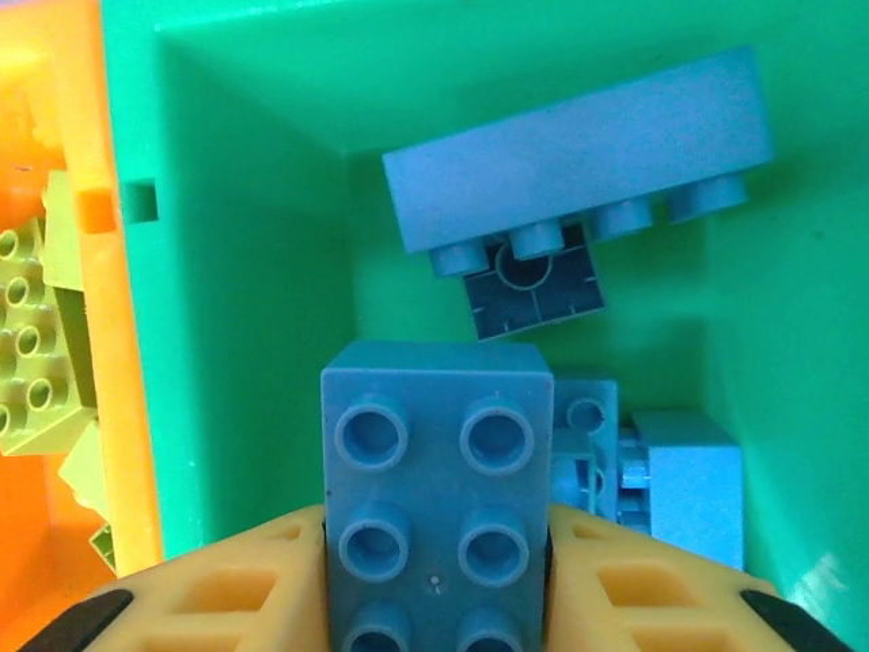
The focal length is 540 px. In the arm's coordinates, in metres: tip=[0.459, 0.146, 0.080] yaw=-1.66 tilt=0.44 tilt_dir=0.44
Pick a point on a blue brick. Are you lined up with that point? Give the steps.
Blue brick: pixel (520, 295)
Where the gripper would land: (438, 533)
Offset right in the picture ≈ 0.011 m
Offset up in the picture ≈ 0.041 m
Picture right, in the arm's axes = (cos(yaw), sin(yaw)) = (cos(-1.66), sin(-1.66)) = (-0.089, -0.996)
Picture up, in the arm's axes = (-sin(yaw), cos(yaw)) = (0.996, -0.089)
Move = offset right · picture right + offset up · picture up = 0.011 · (-0.089, -0.996) + 0.041 · (0.996, -0.089) = (0.040, -0.015) m
Goal = tip + move = (0.459, 0.146) + (0.040, -0.015) = (0.499, 0.131) m
Length of the move = √(0.040² + (-0.015)²) = 0.043 m
Lined up (within 0.02 m)? 0.043 ≥ 0.02, so no
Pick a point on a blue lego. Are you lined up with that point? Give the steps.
Blue lego: pixel (439, 428)
Where the gripper would land: (438, 533)
Offset right in the picture ≈ 0.004 m
Offset up in the picture ≈ 0.023 m
Picture right, in the arm's axes = (cos(yaw), sin(yaw)) = (cos(-1.66), sin(-1.66)) = (-0.089, -0.996)
Picture up, in the arm's axes = (-sin(yaw), cos(yaw)) = (0.996, -0.089)
Move = offset right · picture right + offset up · picture up = 0.004 · (-0.089, -0.996) + 0.023 · (0.996, -0.089) = (0.023, -0.006) m
Goal = tip + move = (0.459, 0.146) + (0.023, -0.006) = (0.482, 0.140) m
Length of the move = √(0.023² + (-0.006)²) = 0.024 m
Lined up (within 0.02 m)? 0.024 ≥ 0.02, so no
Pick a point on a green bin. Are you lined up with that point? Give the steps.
Green bin: pixel (258, 114)
Where the gripper would land: (438, 533)
Offset right in the picture ≈ -0.041 m
Offset up in the picture ≈ 0.079 m
Picture right, in the arm's axes = (cos(yaw), sin(yaw)) = (cos(-1.66), sin(-1.66)) = (-0.089, -0.996)
Picture up, in the arm's axes = (-sin(yaw), cos(yaw)) = (0.996, -0.089)
Move = offset right · picture right + offset up · picture up = -0.041 · (-0.089, -0.996) + 0.079 · (0.996, -0.089) = (0.082, 0.034) m
Goal = tip + move = (0.459, 0.146) + (0.082, 0.034) = (0.541, 0.180) m
Length of the move = √(0.082² + 0.034²) = 0.089 m
Lined up (within 0.02 m)? 0.089 ≥ 0.02, so no
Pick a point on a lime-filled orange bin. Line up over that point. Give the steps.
Lime-filled orange bin: pixel (52, 78)
Where the gripper would land: (438, 533)
Offset right in the picture ≈ -0.063 m
Offset up in the picture ≈ 0.079 m
Picture right, in the arm's axes = (cos(yaw), sin(yaw)) = (cos(-1.66), sin(-1.66)) = (-0.089, -0.996)
Picture up, in the arm's axes = (-sin(yaw), cos(yaw)) = (0.996, -0.089)
Move = offset right · picture right + offset up · picture up = -0.063 · (-0.089, -0.996) + 0.079 · (0.996, -0.089) = (0.084, 0.056) m
Goal = tip + move = (0.459, 0.146) + (0.084, 0.056) = (0.543, 0.202) m
Length of the move = √(0.084² + 0.056²) = 0.101 m
Lined up to begin with (within 0.02 m)? 0.101 ≥ 0.02, so no
